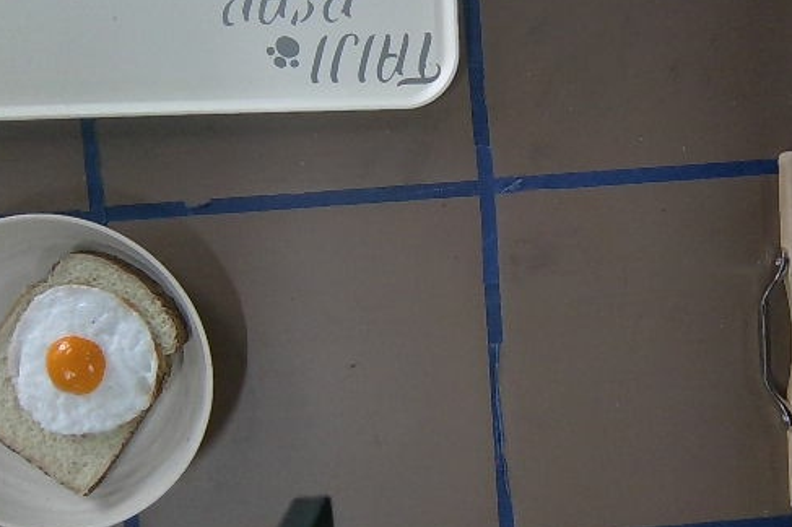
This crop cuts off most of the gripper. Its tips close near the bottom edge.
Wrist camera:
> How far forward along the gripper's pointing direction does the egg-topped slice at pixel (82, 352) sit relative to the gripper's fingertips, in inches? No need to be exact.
11 inches
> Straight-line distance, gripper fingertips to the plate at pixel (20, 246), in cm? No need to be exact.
43 centimetres
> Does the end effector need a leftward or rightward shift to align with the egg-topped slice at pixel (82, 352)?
left
